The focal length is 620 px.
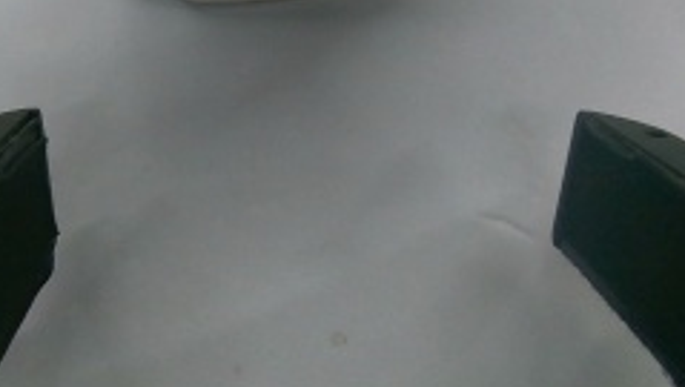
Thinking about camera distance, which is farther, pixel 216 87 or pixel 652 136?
pixel 216 87

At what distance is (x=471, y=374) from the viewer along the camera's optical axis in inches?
4.29

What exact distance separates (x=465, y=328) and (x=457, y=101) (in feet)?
0.147

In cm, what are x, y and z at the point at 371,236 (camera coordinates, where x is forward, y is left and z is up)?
(11.6, -0.5, -0.8)

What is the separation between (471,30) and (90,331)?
9.7cm

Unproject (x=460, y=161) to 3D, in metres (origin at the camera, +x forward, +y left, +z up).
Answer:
(0.123, -0.022, 0.006)

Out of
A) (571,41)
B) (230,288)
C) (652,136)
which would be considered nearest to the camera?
(652,136)

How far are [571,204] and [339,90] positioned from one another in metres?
0.051

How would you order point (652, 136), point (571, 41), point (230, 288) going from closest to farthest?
1. point (652, 136)
2. point (230, 288)
3. point (571, 41)

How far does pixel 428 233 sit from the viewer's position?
117 mm

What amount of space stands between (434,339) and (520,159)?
39mm

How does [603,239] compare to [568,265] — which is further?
[568,265]

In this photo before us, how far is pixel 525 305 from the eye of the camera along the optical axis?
0.374 feet

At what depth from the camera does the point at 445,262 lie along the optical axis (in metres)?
0.116

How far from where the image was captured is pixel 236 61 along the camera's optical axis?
0.420 ft

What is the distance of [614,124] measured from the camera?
0.091 meters

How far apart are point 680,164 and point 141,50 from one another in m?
0.099

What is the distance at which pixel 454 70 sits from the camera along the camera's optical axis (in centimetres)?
13.1

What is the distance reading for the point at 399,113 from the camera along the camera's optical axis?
0.127m

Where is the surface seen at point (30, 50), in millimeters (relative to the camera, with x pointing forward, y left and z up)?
(125, 67, 31)

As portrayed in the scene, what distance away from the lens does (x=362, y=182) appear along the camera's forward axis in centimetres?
12.0

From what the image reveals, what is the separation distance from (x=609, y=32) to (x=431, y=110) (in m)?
0.044
